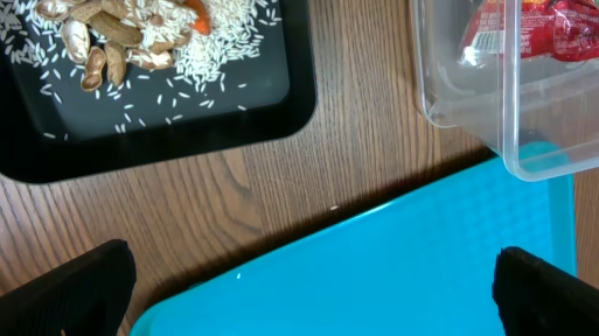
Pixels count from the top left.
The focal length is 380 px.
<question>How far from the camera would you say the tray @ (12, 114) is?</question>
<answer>around 225 millimetres</answer>
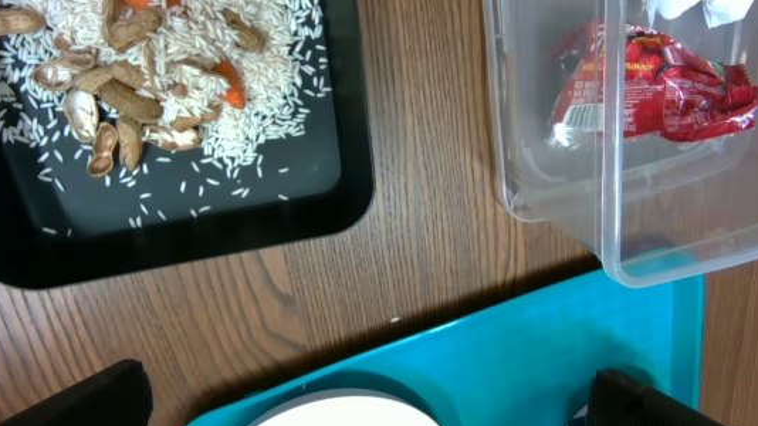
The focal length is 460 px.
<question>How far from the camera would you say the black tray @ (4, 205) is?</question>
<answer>around 226 millimetres</answer>
